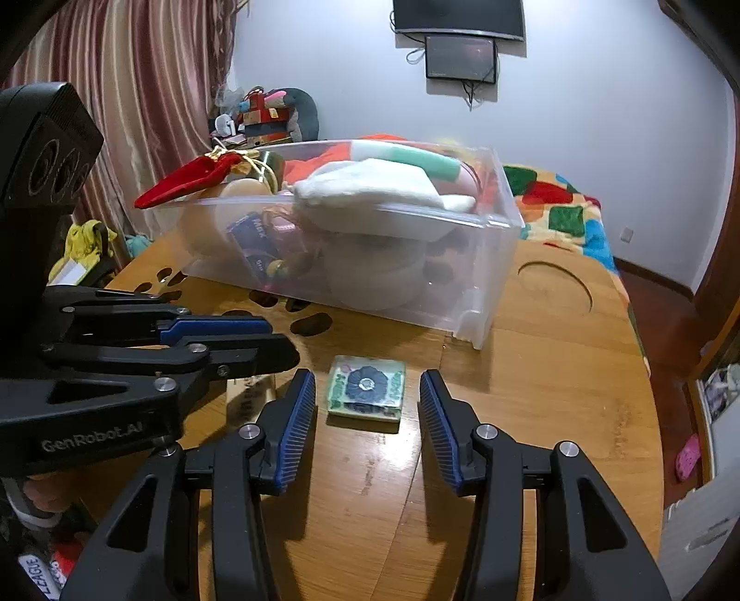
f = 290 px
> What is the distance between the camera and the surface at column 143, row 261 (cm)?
25.9 cm.
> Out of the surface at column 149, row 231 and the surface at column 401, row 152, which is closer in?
The surface at column 401, row 152.
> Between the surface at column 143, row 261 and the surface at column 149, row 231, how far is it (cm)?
170.2 cm.
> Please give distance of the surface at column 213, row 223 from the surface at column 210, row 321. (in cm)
7.6 cm.
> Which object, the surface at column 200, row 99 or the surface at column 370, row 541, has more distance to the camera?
The surface at column 200, row 99.
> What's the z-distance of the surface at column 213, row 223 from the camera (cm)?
15.9 cm.
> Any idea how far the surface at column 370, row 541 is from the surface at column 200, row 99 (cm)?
229.5 cm.
